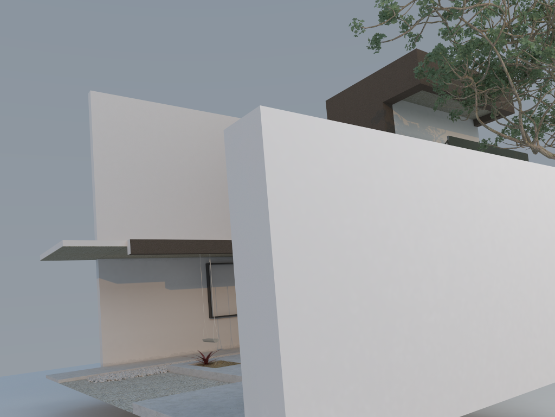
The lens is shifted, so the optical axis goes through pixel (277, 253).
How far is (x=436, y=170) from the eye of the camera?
4.22 meters

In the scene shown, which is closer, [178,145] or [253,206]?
[253,206]

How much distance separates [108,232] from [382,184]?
7.65 meters

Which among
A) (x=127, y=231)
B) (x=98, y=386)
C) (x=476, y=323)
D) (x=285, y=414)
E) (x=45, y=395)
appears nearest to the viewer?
(x=285, y=414)

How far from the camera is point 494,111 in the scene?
9.23m

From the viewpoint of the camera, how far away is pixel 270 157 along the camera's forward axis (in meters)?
3.15

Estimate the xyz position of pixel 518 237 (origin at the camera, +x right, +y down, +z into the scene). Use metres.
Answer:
(2.48, -0.17, 4.91)

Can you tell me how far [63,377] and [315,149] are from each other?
7.08 meters

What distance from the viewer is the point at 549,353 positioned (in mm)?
4978

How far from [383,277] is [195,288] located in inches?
312

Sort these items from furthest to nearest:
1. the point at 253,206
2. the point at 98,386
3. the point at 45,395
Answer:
the point at 45,395 > the point at 98,386 > the point at 253,206

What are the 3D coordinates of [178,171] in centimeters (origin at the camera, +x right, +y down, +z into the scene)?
(-231, -191, 1118)

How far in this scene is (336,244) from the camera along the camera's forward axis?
339 cm

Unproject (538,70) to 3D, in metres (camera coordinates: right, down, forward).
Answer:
(4.13, -2.90, 7.57)

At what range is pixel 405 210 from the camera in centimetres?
389

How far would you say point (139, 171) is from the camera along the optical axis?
418 inches

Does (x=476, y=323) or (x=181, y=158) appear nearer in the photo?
(x=476, y=323)

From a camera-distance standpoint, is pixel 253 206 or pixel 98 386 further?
pixel 98 386

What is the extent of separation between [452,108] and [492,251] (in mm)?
7977

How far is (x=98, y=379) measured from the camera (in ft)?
26.1

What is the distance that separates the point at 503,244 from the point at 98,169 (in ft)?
27.0

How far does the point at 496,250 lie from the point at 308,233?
2361 mm

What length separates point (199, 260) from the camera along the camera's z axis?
36.8 ft
